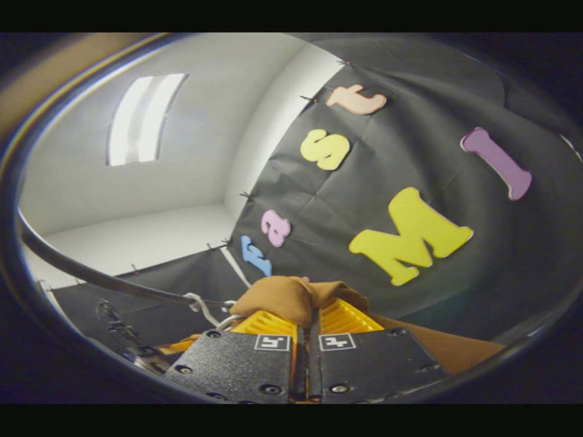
Operator: From where this photo was taken, how far away is the point at (288, 138)? In cm, please. Reply in plain English.
Robot: 75.8 cm, roughly.
Operator: If you measured from the camera, would the point at (252, 218) or the point at (413, 214) be closer? Reply in plain English.
Robot: I'd say the point at (413, 214).
Operator: What depth does the camera see the point at (190, 195) at? In cm, please. Reply in plain English.
Robot: I'd estimate 194.7 cm.
Operator: How far are the point at (190, 195) and the point at (252, 218) from each other? In cm, please. Reply in plain English.
Robot: Estimated: 138.4 cm.
